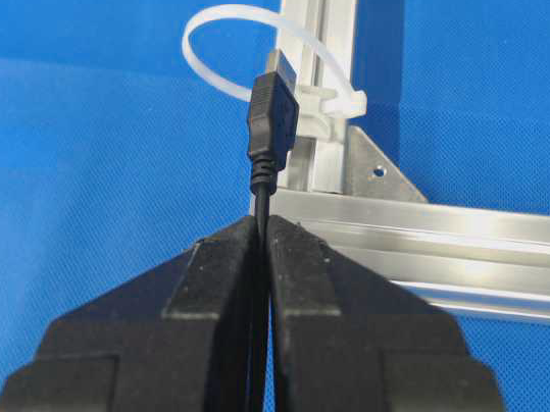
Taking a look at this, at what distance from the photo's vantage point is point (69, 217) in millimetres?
248

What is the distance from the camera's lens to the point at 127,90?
10.69 inches

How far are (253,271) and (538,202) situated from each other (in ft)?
0.52

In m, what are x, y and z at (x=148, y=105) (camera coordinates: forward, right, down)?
(0.269, -0.051, -0.041)

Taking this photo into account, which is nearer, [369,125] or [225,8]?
[225,8]

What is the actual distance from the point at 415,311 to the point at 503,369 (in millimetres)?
149

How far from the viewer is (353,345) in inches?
3.31

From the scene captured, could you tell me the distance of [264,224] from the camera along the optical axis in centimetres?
14.1

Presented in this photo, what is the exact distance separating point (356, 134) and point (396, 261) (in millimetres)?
49

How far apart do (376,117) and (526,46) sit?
0.07 meters

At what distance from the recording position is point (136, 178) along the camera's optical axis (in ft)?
0.84

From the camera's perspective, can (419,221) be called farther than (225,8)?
Yes

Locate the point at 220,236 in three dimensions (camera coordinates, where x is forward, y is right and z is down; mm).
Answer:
(132, -11, 6)

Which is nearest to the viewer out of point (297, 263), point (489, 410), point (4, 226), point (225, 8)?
point (489, 410)

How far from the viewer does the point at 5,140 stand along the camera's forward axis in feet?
0.86

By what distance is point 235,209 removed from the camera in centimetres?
25.0

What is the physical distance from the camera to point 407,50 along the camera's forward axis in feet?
0.92
